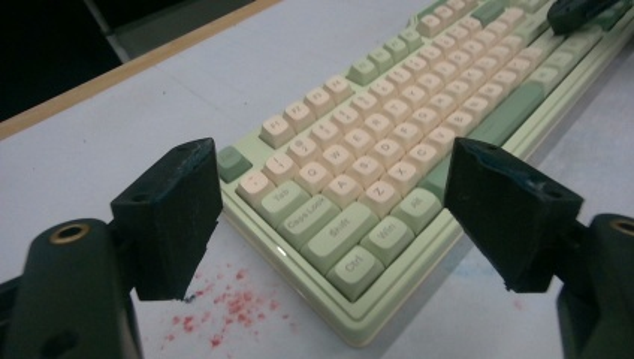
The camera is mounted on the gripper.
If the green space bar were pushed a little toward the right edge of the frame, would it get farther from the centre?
yes
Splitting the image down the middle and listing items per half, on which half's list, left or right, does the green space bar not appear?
left
